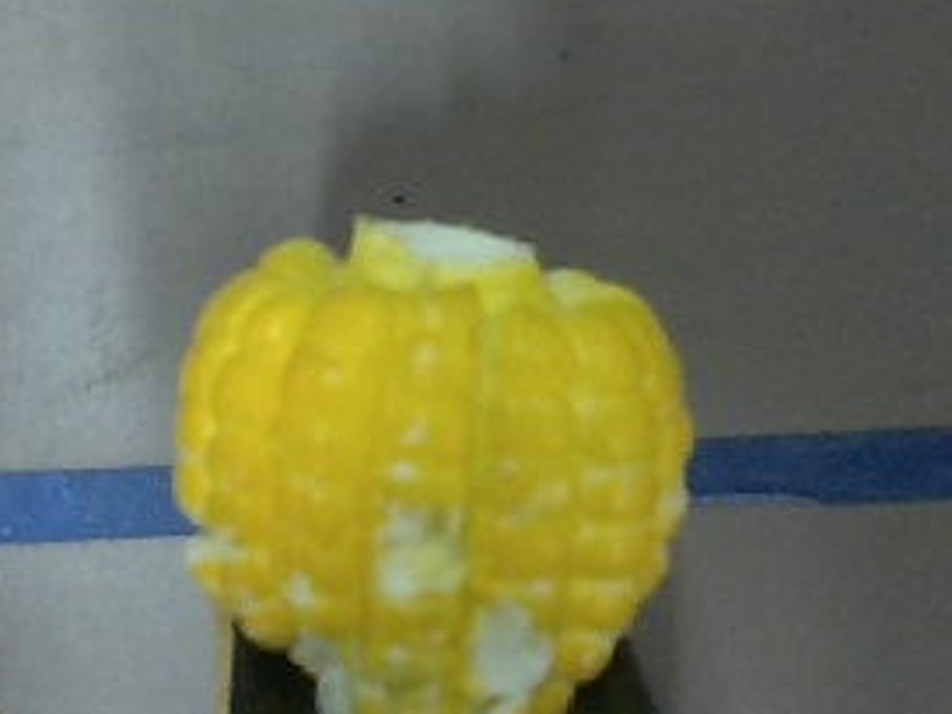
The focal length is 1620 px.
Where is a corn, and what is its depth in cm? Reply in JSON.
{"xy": [432, 428], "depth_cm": 14.0}
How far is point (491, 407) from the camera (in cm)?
14.2
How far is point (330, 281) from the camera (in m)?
0.154
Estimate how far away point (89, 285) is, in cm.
22.2
